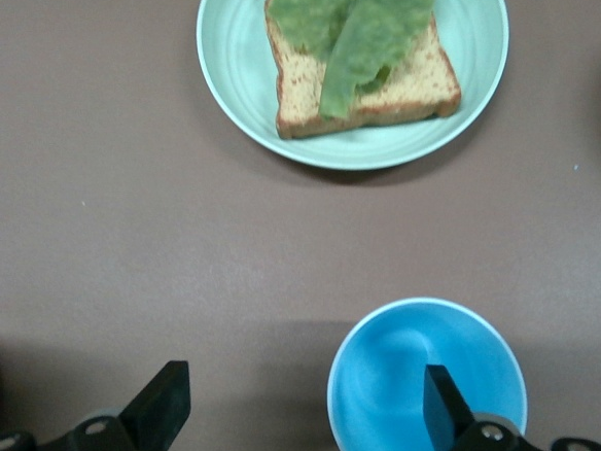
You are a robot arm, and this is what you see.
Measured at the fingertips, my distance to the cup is 8 centimetres.
